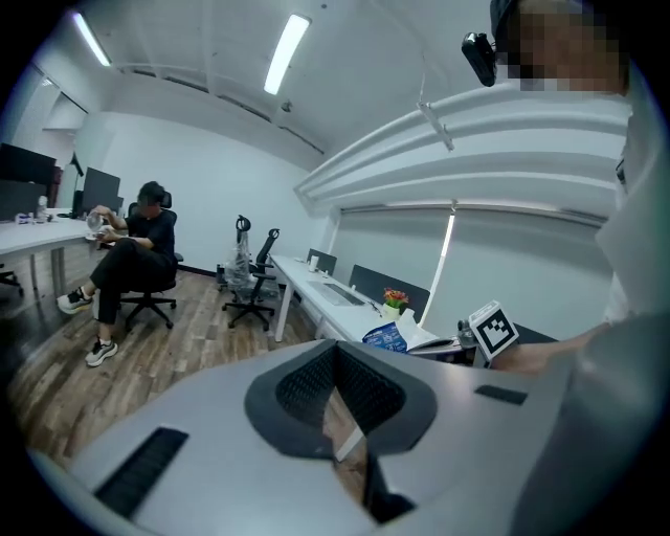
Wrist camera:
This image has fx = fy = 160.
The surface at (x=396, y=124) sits three feet from the camera.
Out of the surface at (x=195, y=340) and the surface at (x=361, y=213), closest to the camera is the surface at (x=195, y=340).
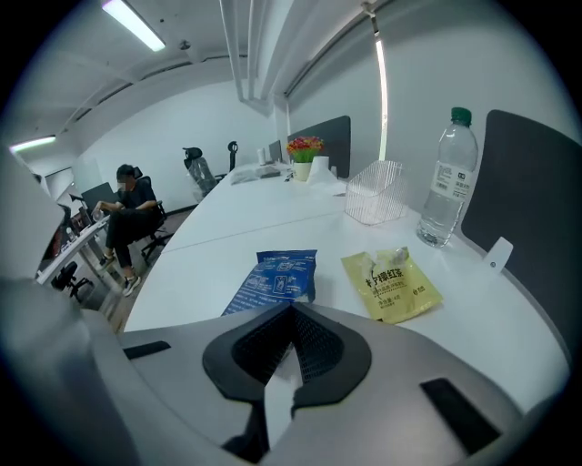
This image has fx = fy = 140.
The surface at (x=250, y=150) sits eight feet from the camera.
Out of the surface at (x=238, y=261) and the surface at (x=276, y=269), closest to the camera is the surface at (x=276, y=269).
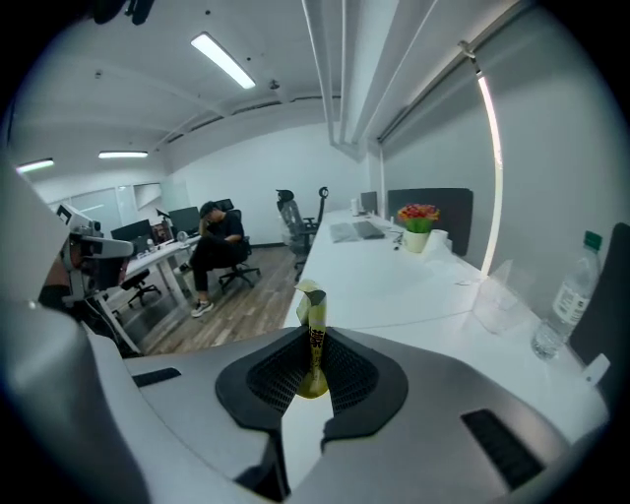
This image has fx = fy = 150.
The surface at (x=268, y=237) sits eleven feet from the camera.
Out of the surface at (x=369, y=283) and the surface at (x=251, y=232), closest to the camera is the surface at (x=369, y=283).
